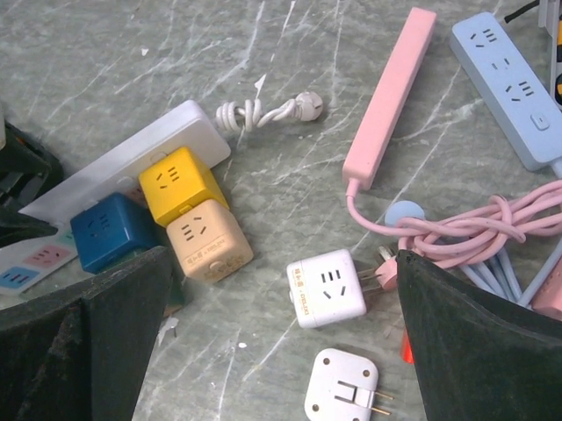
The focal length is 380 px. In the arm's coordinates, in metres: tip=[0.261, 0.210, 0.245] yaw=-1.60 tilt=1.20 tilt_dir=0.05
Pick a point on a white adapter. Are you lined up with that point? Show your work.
White adapter: at (327, 298)
Going straight down, the gripper lands at: (337, 297)
Offset right in the image ≈ -0.009 m
Offset up in the image ≈ 0.000 m
Image right, in the arm's axes = (cos(yaw), sin(yaw)) = (cos(-1.60), sin(-1.60)) = (-0.029, -1.000)
Image up, in the arm's axes = (-sin(yaw), cos(yaw)) = (1.000, -0.029)
Move = offset right × image right + offset up × image up = -0.009 × (-0.029, -1.000) + 0.000 × (1.000, -0.029) = (0.000, 0.009) m
Target = tip + move = (0.261, 0.210) + (0.000, 0.009) = (0.261, 0.219) m
Length of the move = √(0.000² + 0.009²) = 0.009 m
Lined up (within 0.02 m)? 0.009 < 0.02, so yes
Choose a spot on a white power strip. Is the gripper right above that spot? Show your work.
White power strip: at (1, 272)
Going straight down, the gripper lands at: (337, 297)
Offset right in the image ≈ -0.348 m
Offset up in the image ≈ 0.032 m
Image right, in the arm's axes = (cos(yaw), sin(yaw)) = (cos(-1.60), sin(-1.60)) = (-0.029, -1.000)
Image up, in the arm's axes = (-sin(yaw), cos(yaw)) = (1.000, -0.029)
Move = offset right × image right + offset up × image up = -0.348 × (-0.029, -1.000) + 0.032 × (1.000, -0.029) = (0.042, 0.347) m
Target = tip + move = (0.261, 0.210) + (0.042, 0.347) = (0.303, 0.557) m
Length of the move = √(0.042² + 0.347²) = 0.350 m
Lined up (within 0.02 m)? 0.350 ≥ 0.02, so no
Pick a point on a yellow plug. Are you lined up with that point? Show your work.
Yellow plug: at (176, 181)
Going straight down, the gripper lands at: (337, 297)
Offset right in the image ≈ -0.149 m
Offset up in the image ≈ 0.111 m
Image right, in the arm's axes = (cos(yaw), sin(yaw)) = (cos(-1.60), sin(-1.60)) = (-0.029, -1.000)
Image up, in the arm's axes = (-sin(yaw), cos(yaw)) = (1.000, -0.029)
Move = offset right × image right + offset up × image up = -0.149 × (-0.029, -1.000) + 0.111 × (1.000, -0.029) = (0.115, 0.146) m
Target = tip + move = (0.261, 0.210) + (0.115, 0.146) = (0.376, 0.356) m
Length of the move = √(0.115² + 0.146²) = 0.186 m
Lined up (within 0.02 m)? 0.186 ≥ 0.02, so no
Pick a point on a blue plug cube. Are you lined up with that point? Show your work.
Blue plug cube: at (115, 227)
Going straight down, the gripper lands at: (337, 297)
Offset right in the image ≈ -0.210 m
Offset up in the image ≈ 0.069 m
Image right, in the arm's axes = (cos(yaw), sin(yaw)) = (cos(-1.60), sin(-1.60)) = (-0.029, -1.000)
Image up, in the arm's axes = (-sin(yaw), cos(yaw)) = (1.000, -0.029)
Move = offset right × image right + offset up × image up = -0.210 × (-0.029, -1.000) + 0.069 × (1.000, -0.029) = (0.075, 0.208) m
Target = tip + move = (0.261, 0.210) + (0.075, 0.208) = (0.336, 0.418) m
Length of the move = √(0.075² + 0.208²) = 0.221 m
Lined up (within 0.02 m)? 0.221 ≥ 0.02, so no
